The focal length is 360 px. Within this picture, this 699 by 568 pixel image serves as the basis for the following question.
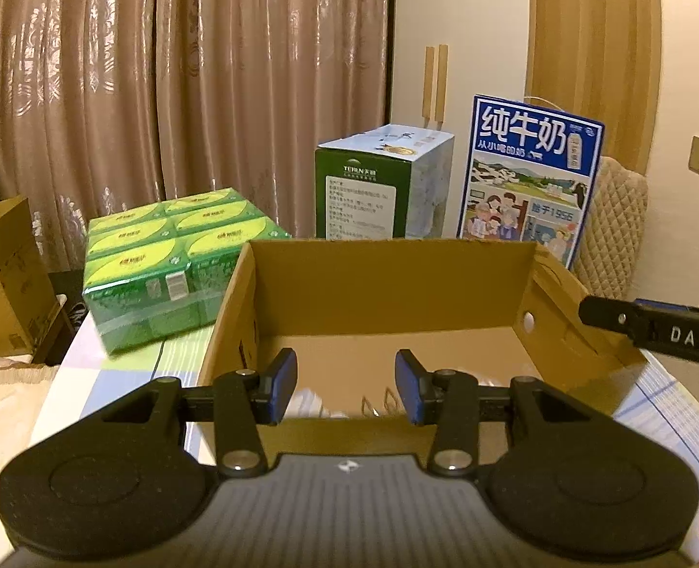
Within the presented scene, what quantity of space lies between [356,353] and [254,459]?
0.352 m

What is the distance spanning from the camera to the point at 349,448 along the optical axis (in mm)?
207

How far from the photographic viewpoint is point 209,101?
1.117 m

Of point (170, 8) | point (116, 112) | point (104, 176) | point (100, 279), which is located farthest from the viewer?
point (104, 176)

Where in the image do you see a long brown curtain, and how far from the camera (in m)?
(178, 106), 1.064 m

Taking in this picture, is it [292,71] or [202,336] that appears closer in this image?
[202,336]

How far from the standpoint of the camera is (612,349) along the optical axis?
255 mm

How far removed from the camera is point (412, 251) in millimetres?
374

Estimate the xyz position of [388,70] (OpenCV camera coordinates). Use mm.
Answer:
(147, -799, 1189)

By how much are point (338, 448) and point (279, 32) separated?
1.335m

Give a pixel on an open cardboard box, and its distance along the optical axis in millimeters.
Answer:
(391,290), 400 millimeters

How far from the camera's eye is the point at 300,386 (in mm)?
366

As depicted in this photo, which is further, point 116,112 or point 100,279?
point 116,112

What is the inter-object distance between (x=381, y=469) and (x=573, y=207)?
23.83 inches

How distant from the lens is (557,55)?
1.683 feet

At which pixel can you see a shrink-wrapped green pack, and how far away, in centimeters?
[163,261], 38.0 centimeters

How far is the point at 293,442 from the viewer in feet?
0.656

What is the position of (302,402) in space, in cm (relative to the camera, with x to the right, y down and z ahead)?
(-4.6, 11.8, 34.4)

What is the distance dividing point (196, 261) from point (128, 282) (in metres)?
0.083

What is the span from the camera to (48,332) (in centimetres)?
83.2
